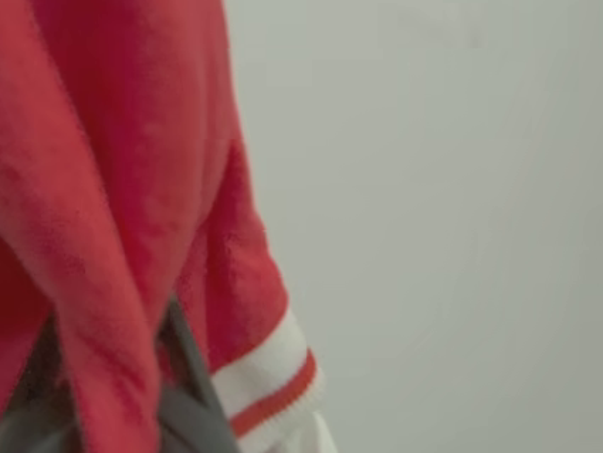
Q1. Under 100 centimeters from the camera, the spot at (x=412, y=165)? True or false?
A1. true

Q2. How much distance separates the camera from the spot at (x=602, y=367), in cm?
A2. 57.2 centimeters

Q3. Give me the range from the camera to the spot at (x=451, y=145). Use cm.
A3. 47.2 centimeters

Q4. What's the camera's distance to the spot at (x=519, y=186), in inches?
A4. 19.8 inches

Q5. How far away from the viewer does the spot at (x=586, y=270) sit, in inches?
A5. 21.4 inches

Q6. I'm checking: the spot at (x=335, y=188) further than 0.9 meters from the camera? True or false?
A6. false

